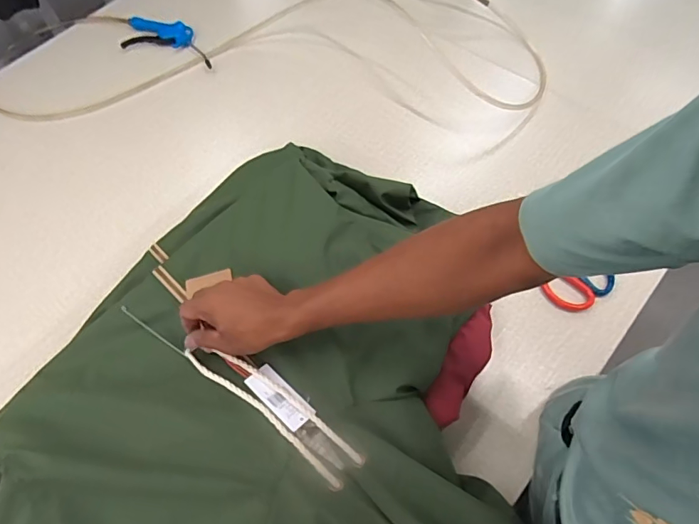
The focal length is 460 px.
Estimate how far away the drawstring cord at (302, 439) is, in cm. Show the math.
Opposite edges: (185, 348), (342, 485)
Physical size ≈ 22.6 cm
Size in the image = sqrt((342 - 185)^2 + (485 - 348)^2) = 208 px
Distance from the camera = focal length * physical size / size in the image = 460 * 22.6 / 208 = 50.0 cm
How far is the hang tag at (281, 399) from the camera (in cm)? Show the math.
Opposite edges: (252, 374), (303, 425)
Physical size ≈ 7.8 cm
Size in the image = sqrt((303 - 252)^2 + (425 - 374)^2) = 72 px
Distance from the camera = focal length * physical size / size in the image = 460 * 7.8 / 72 = 49.8 cm
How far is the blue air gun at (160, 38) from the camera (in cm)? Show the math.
Opposite edges: (120, 44), (212, 66)
Physical size ≈ 18.6 cm
Size in the image = sqrt((212 - 120)^2 + (66 - 44)^2) = 95 px
Distance from the camera = focal length * physical size / size in the image = 460 * 18.6 / 95 = 90.1 cm
